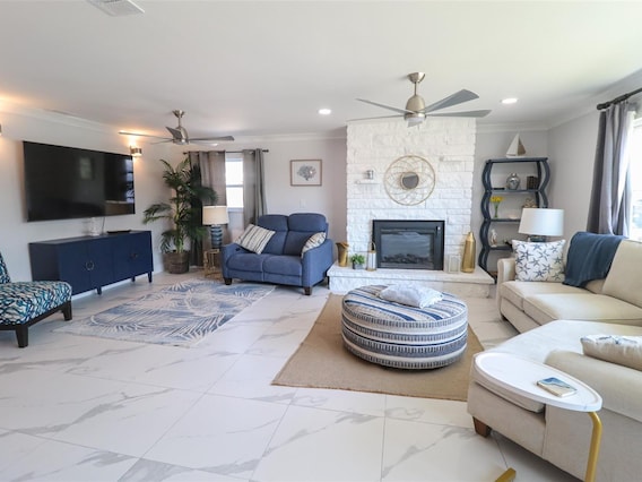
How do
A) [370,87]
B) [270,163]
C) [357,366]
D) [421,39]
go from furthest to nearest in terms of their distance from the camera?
[270,163], [370,87], [357,366], [421,39]

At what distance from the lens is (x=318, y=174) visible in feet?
18.5

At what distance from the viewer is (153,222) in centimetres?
578

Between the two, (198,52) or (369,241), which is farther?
(369,241)

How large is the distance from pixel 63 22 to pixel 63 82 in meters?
1.25

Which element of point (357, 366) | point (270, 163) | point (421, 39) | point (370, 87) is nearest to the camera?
point (421, 39)

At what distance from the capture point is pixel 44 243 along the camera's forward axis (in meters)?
3.81

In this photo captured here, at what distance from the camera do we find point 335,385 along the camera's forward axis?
2334 mm

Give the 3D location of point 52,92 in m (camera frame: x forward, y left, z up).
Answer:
(3.23, 2.58, 1.43)

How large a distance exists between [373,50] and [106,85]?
2.41 m

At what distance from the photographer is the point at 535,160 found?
15.2 feet

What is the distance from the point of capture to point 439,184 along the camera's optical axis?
457cm

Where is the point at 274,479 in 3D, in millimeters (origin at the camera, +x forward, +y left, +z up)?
(1566, 217, -1097)

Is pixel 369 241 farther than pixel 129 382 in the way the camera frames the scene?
Yes

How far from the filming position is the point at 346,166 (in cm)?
519

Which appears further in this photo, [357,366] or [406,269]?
[406,269]

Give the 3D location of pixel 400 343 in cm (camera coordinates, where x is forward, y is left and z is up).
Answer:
(246, -57, -74)

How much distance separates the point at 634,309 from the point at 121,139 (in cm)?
620

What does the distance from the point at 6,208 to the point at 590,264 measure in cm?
587

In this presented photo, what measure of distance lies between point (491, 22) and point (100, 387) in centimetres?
342

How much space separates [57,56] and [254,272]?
3.07 metres

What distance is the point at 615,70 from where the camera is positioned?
2.86 m

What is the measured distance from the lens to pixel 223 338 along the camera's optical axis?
122 inches
